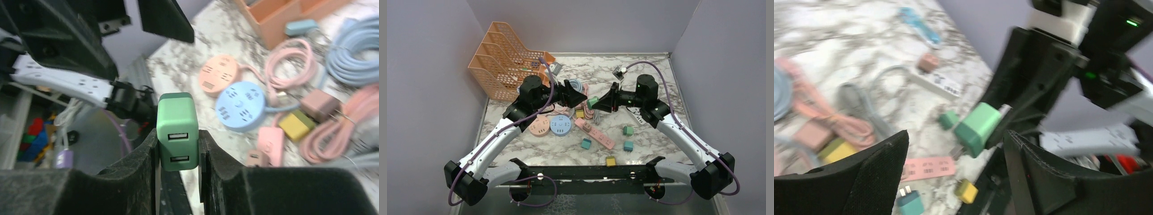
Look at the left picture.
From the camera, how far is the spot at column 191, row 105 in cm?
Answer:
12.9 cm
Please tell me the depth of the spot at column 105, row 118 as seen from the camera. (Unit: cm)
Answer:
73.6 cm
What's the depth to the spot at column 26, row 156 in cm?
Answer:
194.0 cm
